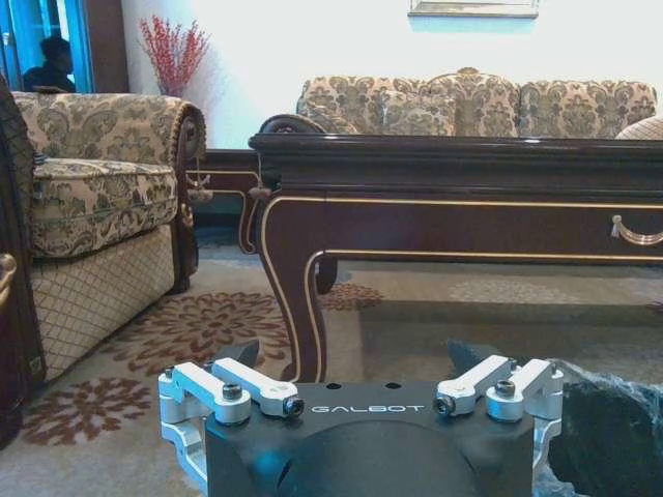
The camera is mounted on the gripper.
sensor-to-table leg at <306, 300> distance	2.5 feet
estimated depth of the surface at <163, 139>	4.1 feet
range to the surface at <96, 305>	3.0 feet
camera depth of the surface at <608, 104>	7.5 feet
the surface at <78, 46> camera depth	7.3 feet
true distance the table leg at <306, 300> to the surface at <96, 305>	1.7 feet
